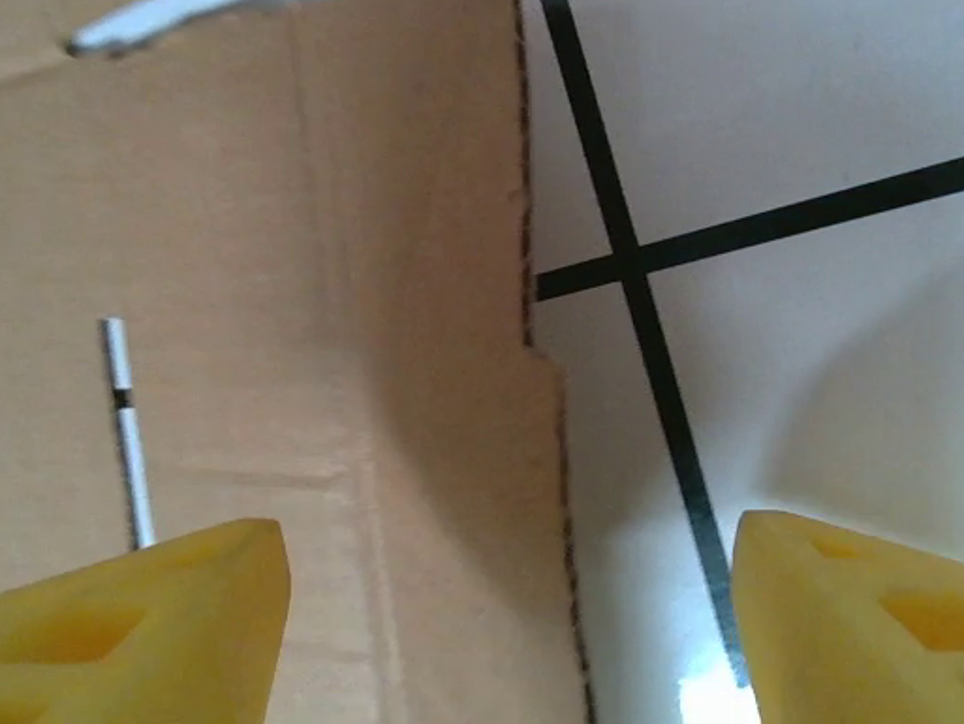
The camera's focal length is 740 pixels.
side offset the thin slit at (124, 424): left by 78 mm
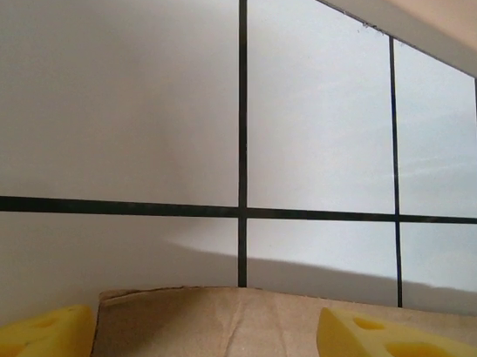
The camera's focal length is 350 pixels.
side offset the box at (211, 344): right by 2 mm
